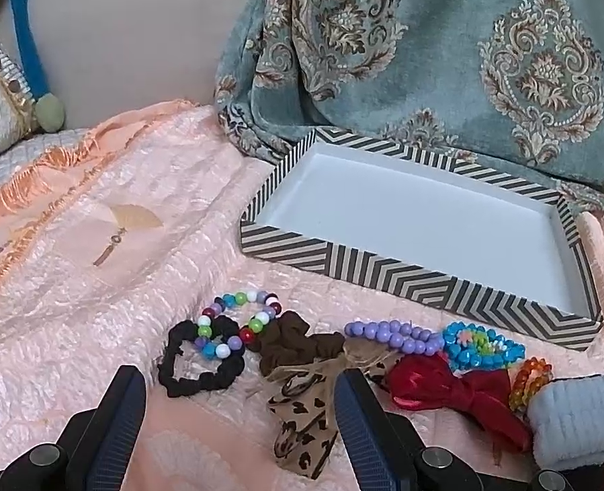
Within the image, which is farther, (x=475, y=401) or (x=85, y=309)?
(x=85, y=309)

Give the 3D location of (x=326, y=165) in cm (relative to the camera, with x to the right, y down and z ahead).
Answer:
(3.1, -9.8, 50.4)

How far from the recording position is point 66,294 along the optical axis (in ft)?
0.982

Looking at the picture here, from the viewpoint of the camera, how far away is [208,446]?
8.54 inches

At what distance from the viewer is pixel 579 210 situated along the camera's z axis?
463mm

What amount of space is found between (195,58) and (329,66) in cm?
23.0

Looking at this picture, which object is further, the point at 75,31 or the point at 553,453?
the point at 75,31

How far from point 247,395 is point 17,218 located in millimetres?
352

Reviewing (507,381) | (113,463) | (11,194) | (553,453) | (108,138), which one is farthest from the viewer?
(108,138)

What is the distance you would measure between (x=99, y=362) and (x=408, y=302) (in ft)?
0.783

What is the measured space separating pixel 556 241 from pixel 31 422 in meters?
0.523

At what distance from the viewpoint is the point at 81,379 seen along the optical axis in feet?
0.741

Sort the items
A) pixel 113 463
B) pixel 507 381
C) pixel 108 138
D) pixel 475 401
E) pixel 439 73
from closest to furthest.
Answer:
1. pixel 113 463
2. pixel 475 401
3. pixel 507 381
4. pixel 439 73
5. pixel 108 138

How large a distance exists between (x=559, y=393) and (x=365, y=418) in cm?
17.6

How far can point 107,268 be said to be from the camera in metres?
0.341

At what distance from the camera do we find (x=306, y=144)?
0.499 m

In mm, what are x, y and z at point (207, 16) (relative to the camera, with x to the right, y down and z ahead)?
(-135, -367, 576)

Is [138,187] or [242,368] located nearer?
[242,368]

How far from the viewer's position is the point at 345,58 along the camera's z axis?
545 millimetres

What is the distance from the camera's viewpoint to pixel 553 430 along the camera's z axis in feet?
0.598

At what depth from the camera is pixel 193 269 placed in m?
0.310

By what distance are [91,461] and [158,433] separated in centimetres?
17.3

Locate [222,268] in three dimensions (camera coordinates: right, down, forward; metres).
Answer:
(-0.066, 0.019, 0.342)
